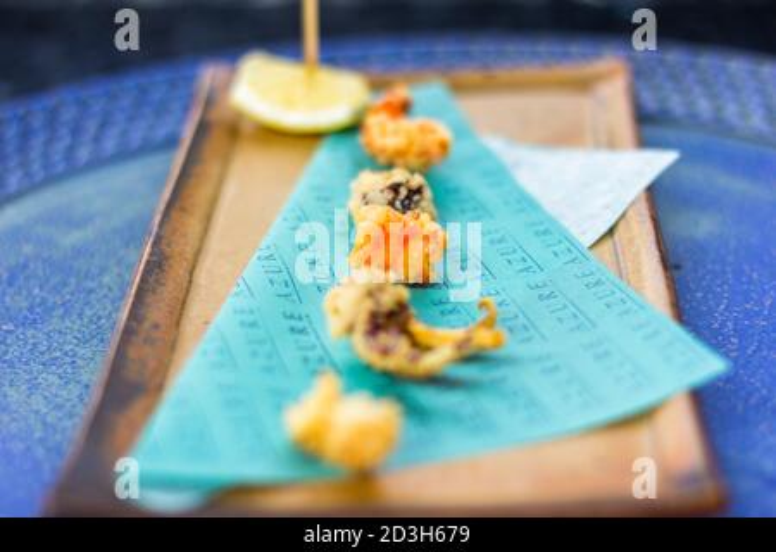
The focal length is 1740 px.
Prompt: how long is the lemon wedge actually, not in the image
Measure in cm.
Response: 6

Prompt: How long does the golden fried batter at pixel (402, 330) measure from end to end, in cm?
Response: 6

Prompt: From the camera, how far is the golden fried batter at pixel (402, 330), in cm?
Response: 58

